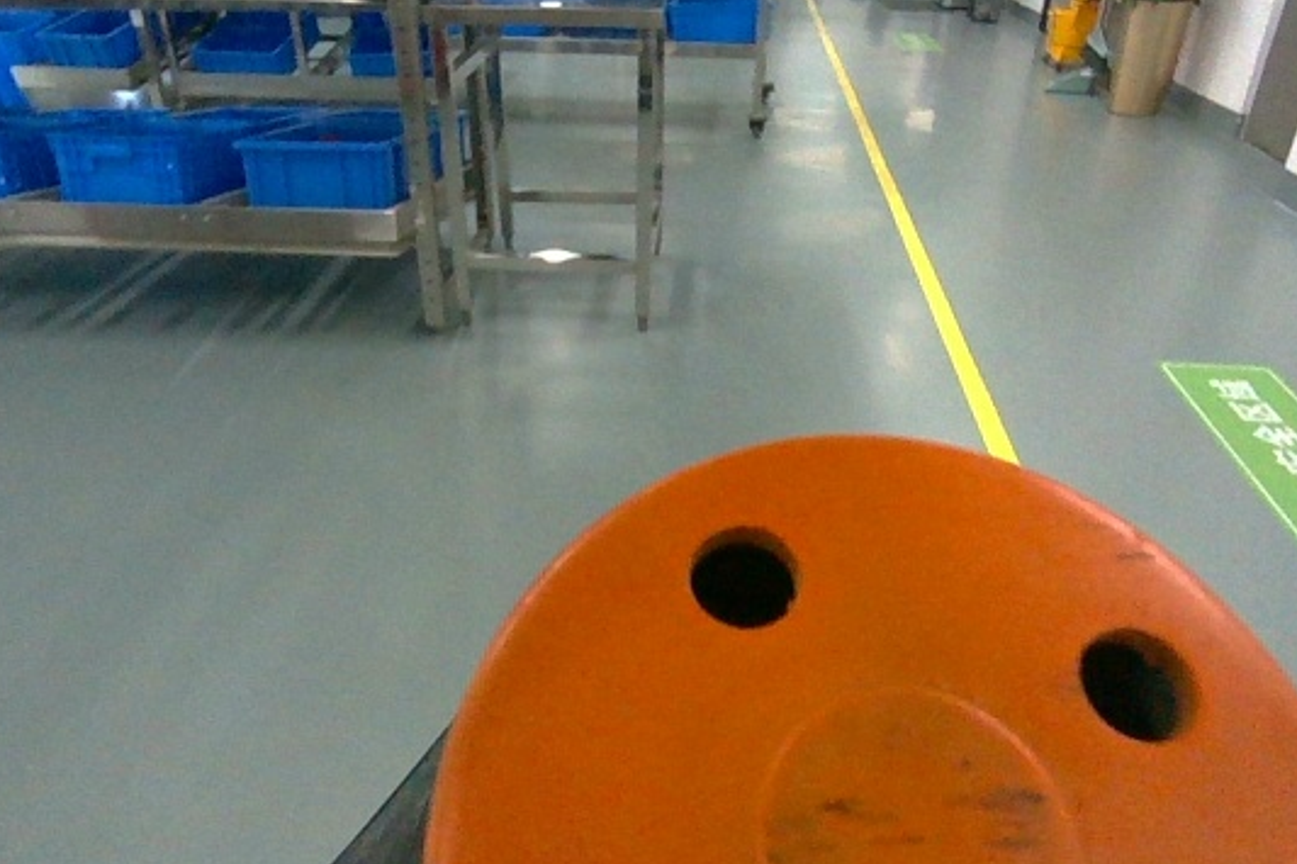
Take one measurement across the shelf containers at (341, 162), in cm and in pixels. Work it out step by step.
Physical size ~ 35.4 cm
Edges: (246, 170), (404, 157)
Apparent size = sqrt((404 - 246)**2 + (170 - 157)**2) = 159 px
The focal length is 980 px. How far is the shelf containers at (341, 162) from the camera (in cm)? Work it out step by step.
Distance = focal length * physical size / apparent size = 980 * 35.4 / 159 = 218.2 cm
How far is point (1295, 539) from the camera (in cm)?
181.5
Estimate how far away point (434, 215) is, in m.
2.364
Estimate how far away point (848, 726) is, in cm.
7.6
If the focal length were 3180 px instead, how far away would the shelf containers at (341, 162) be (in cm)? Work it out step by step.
Distance = focal length * physical size / apparent size = 3180 * 35.4 / 159 = 708.0 cm
